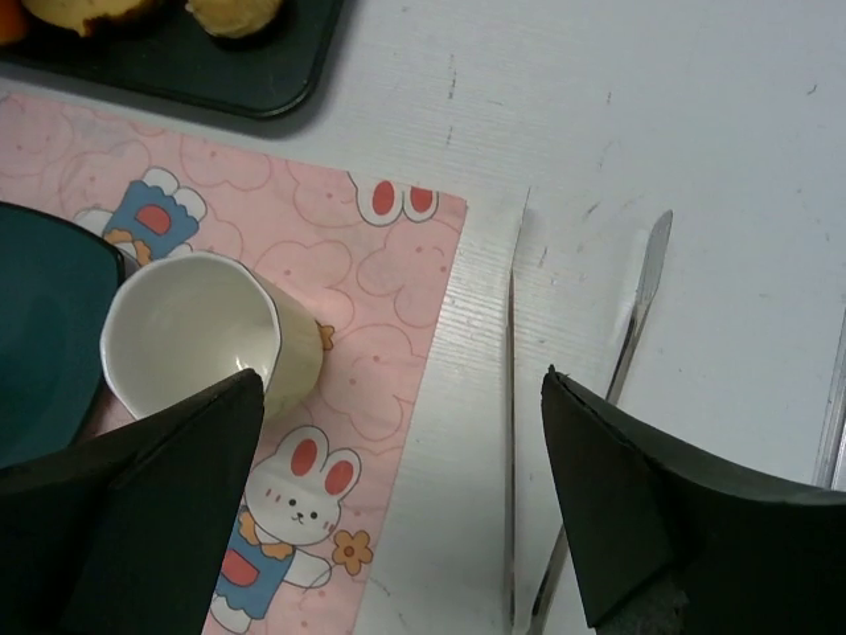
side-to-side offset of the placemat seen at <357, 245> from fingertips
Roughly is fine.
4 cm to the left.
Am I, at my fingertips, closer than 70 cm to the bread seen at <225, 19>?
Yes.
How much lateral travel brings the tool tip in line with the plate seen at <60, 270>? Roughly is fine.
23 cm to the left.
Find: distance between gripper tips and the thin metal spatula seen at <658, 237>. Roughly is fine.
About 25 cm.
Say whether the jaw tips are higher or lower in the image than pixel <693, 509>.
Higher.
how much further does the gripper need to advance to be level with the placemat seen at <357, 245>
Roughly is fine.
About 18 cm.
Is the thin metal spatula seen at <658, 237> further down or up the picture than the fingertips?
Up.
